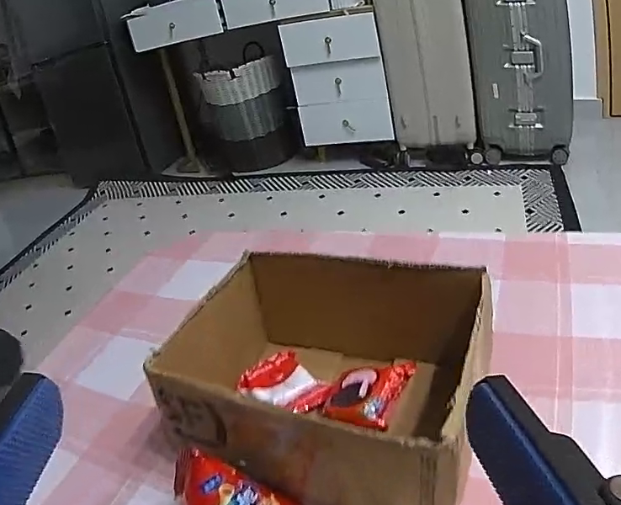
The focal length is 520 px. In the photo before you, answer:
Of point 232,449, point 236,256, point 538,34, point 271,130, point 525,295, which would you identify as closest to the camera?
point 232,449

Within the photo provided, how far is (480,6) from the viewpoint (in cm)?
160.1

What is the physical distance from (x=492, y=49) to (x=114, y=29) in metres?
1.57

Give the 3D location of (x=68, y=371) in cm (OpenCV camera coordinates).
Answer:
(-25.4, 12.9, 49.4)

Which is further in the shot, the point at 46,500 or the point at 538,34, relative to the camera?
the point at 538,34

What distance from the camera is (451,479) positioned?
0.25 metres

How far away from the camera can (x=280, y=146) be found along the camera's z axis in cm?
223.8

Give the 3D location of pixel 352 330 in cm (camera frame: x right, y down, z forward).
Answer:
(3.7, 6.6, 43.8)

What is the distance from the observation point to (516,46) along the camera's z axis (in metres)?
1.63

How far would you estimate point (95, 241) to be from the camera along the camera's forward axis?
194.5cm

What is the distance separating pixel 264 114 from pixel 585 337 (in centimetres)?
190.0

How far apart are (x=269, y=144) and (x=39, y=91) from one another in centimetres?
121.5

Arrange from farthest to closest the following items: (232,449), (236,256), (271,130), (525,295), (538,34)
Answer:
(271,130) → (538,34) → (236,256) → (525,295) → (232,449)

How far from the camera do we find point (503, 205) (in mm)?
1637

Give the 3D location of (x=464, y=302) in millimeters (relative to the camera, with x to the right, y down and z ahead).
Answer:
(117, 38, 379)

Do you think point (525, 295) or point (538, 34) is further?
point (538, 34)

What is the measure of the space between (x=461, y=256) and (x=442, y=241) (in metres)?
0.04

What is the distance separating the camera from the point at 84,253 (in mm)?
1861

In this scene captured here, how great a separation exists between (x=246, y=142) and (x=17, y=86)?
1.35 m

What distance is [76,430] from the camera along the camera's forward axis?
42.1 centimetres

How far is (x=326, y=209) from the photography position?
1.84 m

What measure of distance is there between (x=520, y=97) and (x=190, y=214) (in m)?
1.35

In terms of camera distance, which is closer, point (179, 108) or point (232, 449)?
point (232, 449)
